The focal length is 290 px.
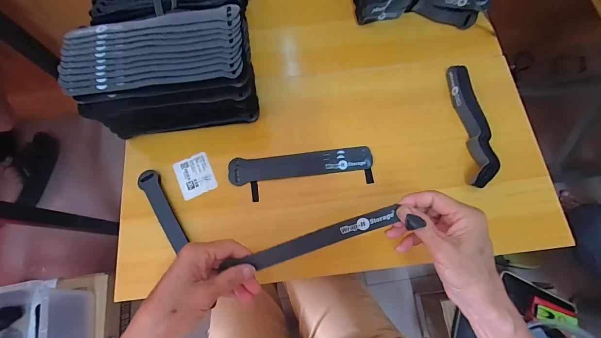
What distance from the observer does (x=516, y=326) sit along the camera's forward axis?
243mm

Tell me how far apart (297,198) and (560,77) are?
1.266 meters

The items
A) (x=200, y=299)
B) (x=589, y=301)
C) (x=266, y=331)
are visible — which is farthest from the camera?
(x=589, y=301)

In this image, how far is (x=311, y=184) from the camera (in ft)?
1.320

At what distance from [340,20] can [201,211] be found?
0.397 metres

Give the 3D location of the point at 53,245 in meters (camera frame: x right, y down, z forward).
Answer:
(-0.919, 0.283, 1.071)

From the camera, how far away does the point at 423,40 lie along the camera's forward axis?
19.39 inches

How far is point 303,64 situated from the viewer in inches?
21.20

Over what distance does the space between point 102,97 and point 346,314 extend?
428mm

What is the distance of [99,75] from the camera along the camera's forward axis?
0.322 m

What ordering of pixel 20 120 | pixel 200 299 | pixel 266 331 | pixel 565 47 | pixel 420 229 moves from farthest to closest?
pixel 565 47
pixel 20 120
pixel 266 331
pixel 420 229
pixel 200 299

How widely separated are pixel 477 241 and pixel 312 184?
20.6cm

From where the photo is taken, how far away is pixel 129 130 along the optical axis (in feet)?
1.293

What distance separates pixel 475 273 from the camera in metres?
0.246

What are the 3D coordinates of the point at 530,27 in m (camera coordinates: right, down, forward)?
(0.874, -0.536, 1.093)

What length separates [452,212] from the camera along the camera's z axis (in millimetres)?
272

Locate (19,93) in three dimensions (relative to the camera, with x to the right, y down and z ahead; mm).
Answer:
(-873, -234, 892)

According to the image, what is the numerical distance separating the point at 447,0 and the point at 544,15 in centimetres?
93.6

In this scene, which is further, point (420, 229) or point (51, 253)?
point (51, 253)

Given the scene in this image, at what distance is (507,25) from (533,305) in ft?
3.470

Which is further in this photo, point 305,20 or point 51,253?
point 51,253

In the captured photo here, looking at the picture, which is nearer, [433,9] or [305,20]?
[433,9]

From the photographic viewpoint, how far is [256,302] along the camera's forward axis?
0.453m
